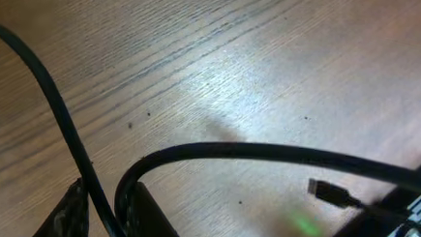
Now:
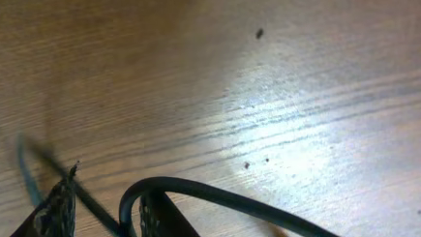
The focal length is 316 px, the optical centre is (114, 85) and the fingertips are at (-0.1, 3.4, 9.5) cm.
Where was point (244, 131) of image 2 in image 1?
[115, 93]
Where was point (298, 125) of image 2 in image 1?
[167, 72]
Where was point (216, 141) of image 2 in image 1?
[89, 111]
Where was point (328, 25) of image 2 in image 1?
out of view
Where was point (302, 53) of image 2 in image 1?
[144, 0]
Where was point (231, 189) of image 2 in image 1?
[124, 152]
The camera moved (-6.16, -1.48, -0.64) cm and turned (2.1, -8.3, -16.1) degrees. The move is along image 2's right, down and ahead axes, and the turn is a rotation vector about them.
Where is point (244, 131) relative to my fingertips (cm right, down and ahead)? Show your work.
Match in image 1: (115, 93)
Lens distortion: small
Corrected for the turn = (115, 93) rotated by (-2.1, 8.3, 16.1) degrees = (157, 111)
Shift in x = 157 − 244 = -87 px
Pixels from centre = 157 − 114 = 43 px
Depth = (focal length × move right − pixels from centre × move ahead) / shift = (316 × (-6.16) − 43 × (-0.64)) / (-87) = (-1946.56 − (-27.52)) / (-87) = -1919.04 / (-87) = 22.1 cm
Right of the camera = (x − centre x) × depth / focal length = (244 − 114) × 22.1 / 316 = 9.1 cm
Down from the camera = (y − centre y) × depth / focal length = (131 − 85) × 22.1 / 316 = 3.2 cm
From the fingertips = (right, down, depth) − fingertips = (9.1, 3.2, 22.1) − (-0.1, 3.4, 9.5) = (9.2, -0.2, 12.6) cm
Would closing now pinch that exact spot? no
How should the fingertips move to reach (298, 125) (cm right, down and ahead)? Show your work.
Match in image 1: (167, 72)
Lens distortion: small
Corrected for the turn = (167, 72) rotated by (-2.1, 8.3, 16.1) degrees = (215, 106)
Shift in x = 215 − 298 = -83 px
Pixels from centre = 215 − 114 = 101 px
Depth = (focal length × move right − pixels from centre × move ahead) / shift = (316 × (-6.16) − 101 × (-0.64)) / (-83) = (-1946.56 − (-64.64)) / (-83) = -1881.92 / (-83) = 22.7 cm
Right of the camera ≈ 13.4 cm
Down from the camera ≈ 2.9 cm
From the fingertips = (right, down, depth) − fingertips = (13.4, 2.9, 22.7) − (-0.1, 3.4, 9.5) = (13.5, -0.5, 13.2) cm
Would closing now pinch that exact spot? no
